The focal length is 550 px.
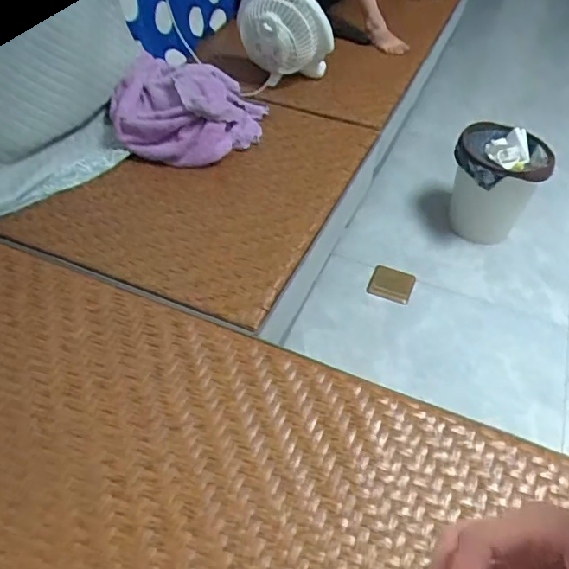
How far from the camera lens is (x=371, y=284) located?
1529mm

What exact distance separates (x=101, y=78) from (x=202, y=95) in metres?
0.257

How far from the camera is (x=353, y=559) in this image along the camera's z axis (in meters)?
0.640

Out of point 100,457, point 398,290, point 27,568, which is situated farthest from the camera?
point 398,290

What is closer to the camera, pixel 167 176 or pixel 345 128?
pixel 167 176

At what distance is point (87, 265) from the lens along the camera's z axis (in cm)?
94.2

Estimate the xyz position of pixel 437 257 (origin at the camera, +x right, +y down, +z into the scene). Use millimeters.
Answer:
(461, -82, 1638)

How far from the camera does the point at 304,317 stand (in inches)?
54.75

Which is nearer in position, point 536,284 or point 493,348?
point 493,348

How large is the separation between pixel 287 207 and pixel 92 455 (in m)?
0.568

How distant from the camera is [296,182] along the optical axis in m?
1.115

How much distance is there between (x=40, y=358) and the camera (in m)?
0.799

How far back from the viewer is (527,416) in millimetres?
1289

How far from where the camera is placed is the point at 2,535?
0.639 metres

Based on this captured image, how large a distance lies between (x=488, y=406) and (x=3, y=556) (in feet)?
3.454

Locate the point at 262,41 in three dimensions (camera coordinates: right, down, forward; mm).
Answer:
(-52, -570, 1282)

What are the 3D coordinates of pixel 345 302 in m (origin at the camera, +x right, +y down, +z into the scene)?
(0.164, 0.048, 1.467)

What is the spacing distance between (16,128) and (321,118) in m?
0.661

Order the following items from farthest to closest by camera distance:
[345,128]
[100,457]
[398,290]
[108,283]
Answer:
[398,290]
[345,128]
[108,283]
[100,457]

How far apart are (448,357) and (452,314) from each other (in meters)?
0.141

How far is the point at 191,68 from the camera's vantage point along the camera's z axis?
118.2 cm

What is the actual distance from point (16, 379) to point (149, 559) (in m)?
0.325
